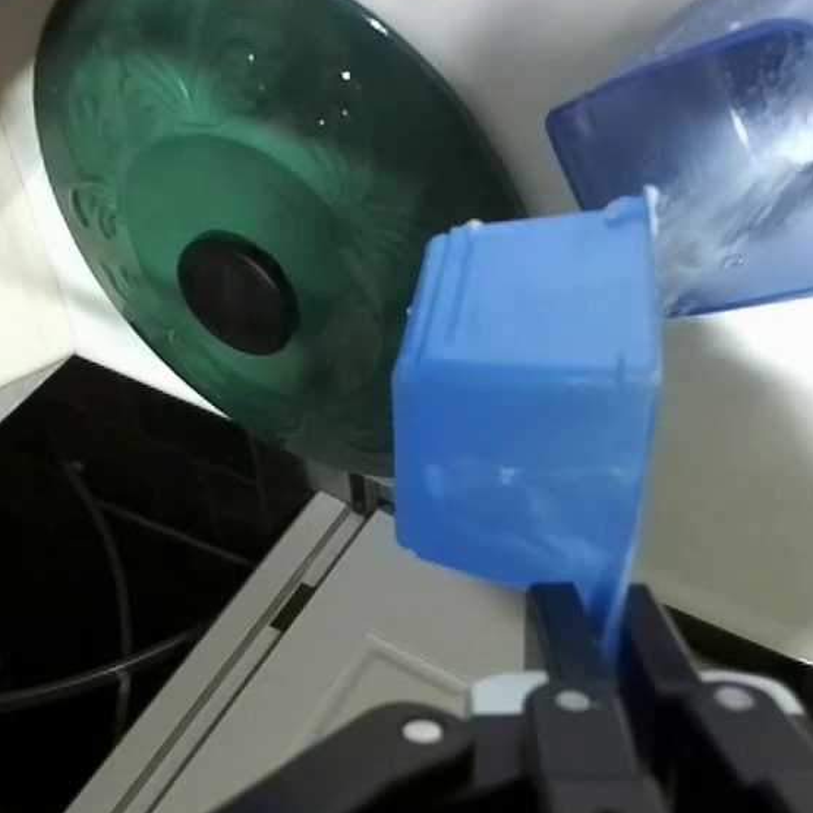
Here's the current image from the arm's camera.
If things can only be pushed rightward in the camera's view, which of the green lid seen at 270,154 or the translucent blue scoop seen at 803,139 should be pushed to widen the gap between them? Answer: the translucent blue scoop
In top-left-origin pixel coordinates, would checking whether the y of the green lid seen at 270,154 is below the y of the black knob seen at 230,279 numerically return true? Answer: yes
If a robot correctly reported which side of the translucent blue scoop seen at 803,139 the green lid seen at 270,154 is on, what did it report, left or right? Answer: left
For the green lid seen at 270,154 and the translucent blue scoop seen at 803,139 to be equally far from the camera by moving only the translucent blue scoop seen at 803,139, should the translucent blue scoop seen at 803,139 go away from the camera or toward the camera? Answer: away from the camera
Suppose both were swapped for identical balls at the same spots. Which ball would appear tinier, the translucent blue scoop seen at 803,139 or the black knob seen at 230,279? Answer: the black knob
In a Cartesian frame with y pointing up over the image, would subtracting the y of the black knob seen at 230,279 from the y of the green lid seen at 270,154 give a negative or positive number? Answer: positive
